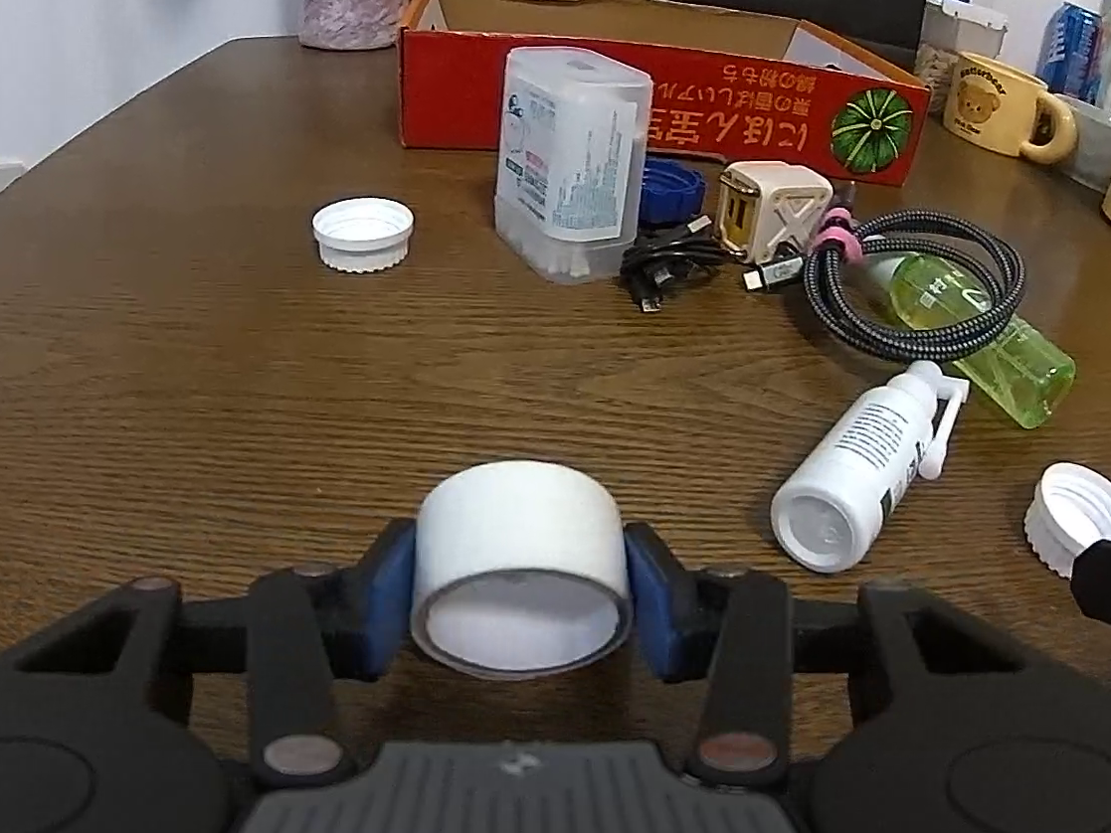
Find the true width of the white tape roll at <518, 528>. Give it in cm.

3.9 cm

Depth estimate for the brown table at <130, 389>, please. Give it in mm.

223 mm

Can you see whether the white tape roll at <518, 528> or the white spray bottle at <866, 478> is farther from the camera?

the white spray bottle

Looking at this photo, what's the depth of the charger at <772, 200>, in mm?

298 mm

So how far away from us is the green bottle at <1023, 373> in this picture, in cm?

22.4 cm

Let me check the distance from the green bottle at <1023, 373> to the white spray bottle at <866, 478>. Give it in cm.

11.1 cm

